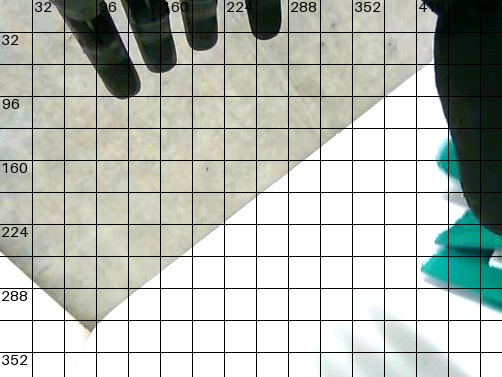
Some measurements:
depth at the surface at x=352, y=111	737 mm
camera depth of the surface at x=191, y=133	696 mm
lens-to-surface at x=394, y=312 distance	282 mm
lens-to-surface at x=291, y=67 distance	701 mm
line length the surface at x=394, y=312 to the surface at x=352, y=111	524 mm
